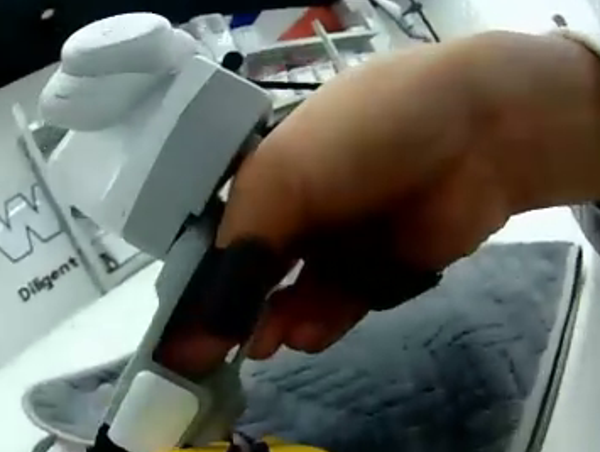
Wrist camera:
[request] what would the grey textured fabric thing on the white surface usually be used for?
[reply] a cloth or mat like that is usually used for covering or protecting a surface, or for wiping things.
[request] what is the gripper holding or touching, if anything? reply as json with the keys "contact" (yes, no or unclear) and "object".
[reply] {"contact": "unclear", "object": null}
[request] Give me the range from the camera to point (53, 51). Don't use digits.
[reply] Two hundred twenty-four centimetres
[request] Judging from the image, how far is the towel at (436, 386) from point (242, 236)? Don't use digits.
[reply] Twelve centimetres
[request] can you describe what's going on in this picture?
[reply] a person's hand is gripping a white and grey handheld device with black straps around the fingers. below it there's a grey quilted cloth or mat on a white surface. the background has a white panel with some lettering and a cluttered shelf-like area.
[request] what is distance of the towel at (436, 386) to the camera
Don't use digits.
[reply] Fifteen centimetres
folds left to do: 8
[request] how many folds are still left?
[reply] 8 folds
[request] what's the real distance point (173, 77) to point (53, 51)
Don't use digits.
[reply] Three hundred twenty-six centimetres
